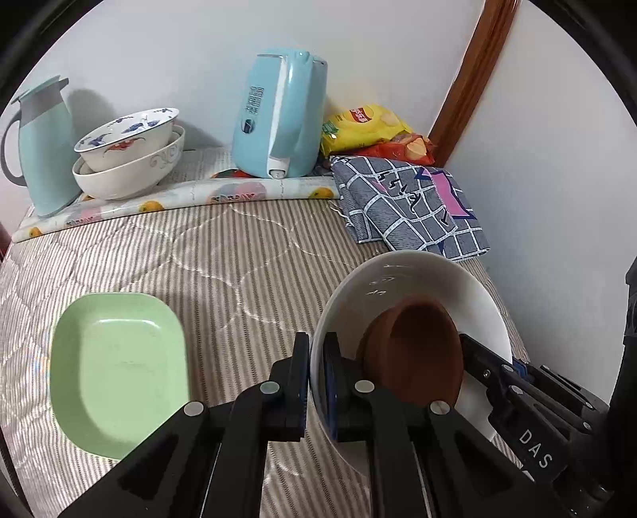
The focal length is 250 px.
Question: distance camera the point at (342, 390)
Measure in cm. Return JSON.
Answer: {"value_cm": 7.8}

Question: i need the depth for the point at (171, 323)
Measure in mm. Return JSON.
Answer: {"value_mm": 174}

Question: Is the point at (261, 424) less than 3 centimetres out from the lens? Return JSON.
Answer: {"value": false}

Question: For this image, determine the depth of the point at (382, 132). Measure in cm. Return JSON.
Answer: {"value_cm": 37.7}

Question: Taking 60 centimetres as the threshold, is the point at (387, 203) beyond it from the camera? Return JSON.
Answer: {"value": false}

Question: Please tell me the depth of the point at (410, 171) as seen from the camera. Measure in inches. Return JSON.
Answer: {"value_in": 13.6}

